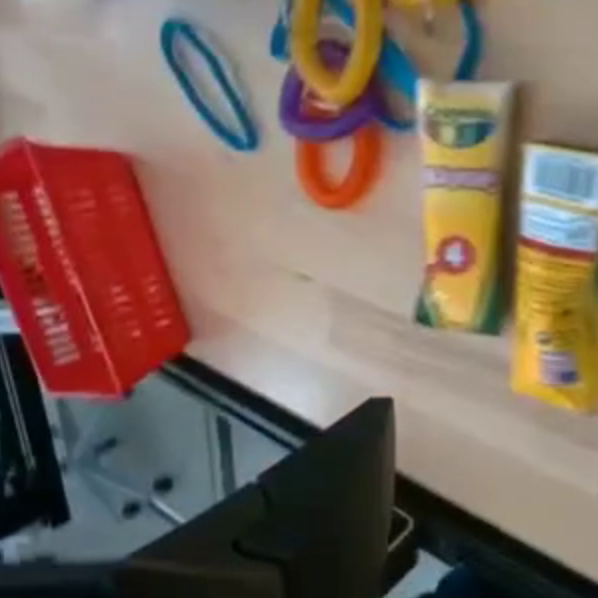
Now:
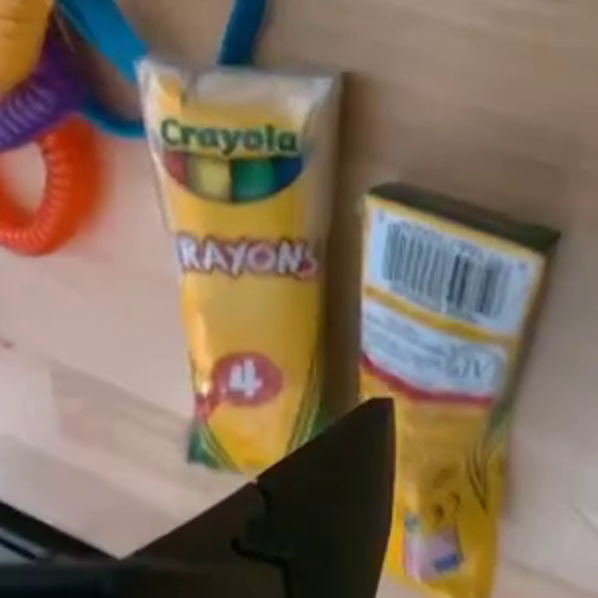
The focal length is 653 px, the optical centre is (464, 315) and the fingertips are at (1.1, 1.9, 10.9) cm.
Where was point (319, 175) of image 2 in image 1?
[502, 134]
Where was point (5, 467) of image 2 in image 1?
[284, 373]
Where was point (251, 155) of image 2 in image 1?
[467, 121]
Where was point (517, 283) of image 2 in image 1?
out of view
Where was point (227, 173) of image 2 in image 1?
[454, 131]
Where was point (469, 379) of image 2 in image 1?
[580, 239]
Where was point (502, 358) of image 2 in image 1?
out of view
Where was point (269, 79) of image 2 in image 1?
[479, 84]
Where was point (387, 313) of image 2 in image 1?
[535, 206]
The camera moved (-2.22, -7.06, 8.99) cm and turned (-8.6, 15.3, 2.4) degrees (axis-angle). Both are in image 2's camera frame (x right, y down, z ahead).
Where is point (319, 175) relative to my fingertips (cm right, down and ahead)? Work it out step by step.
Match in image 1: (502, 134)
Lens distortion: small
Corrected for the turn = (502, 134) rotated by (8.6, -15.3, -2.4) degrees = (312, 19)
Disparity in y = 19 - 175 = -156 px
Pixels from centre = 19 - 315 = -296 px
Depth = (focal length * move down - pixels from centre * move ahead) / disparity = (653 * (-7.06) - (-296) * 8.99) / (-156) = (-4610.18 - (-2661.04)) / (-156) = -1949.14 / (-156) = 12.5 cm
Right of the camera = (x - centre x) * depth / focal length = (319 - 464) * 12.5 / 653 = -2.8 cm
Down from the camera = (y - centre y) * depth / focal length = (175 - 315) * 12.5 / 653 = -2.7 cm
From the fingertips = (right, down, depth) - fingertips = (-2.8, -2.7, 12.5) - (1.1, 1.9, 10.9) = (-3.9, -4.6, 1.6) cm
If I closed now, would that point be between the fingertips? no
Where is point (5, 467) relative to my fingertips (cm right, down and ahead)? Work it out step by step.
Match in image 1: (284, 373)
Lens distortion: small
Corrected for the turn = (284, 373) rotated by (8.6, -15.3, -2.4) degrees = (78, 288)
Disparity in y = 288 - 467 = -179 px
Pixels from centre = 288 - 315 = -27 px
Depth = (focal length * move down - pixels from centre * move ahead) / disparity = (653 * (-7.06) - (-27) * 8.99) / (-179) = (-4610.18 - (-242.73)) / (-179) = -4367.45 / (-179) = 24.4 cm
Right of the camera ~ -17.4 cm
Down from the camera ~ 5.7 cm
From the fingertips = (right, down, depth) - fingertips = (-17.4, 5.7, 24.4) - (1.1, 1.9, 10.9) = (-18.5, 3.8, 13.5) cm
If I closed now, would that point be between the fingertips? no
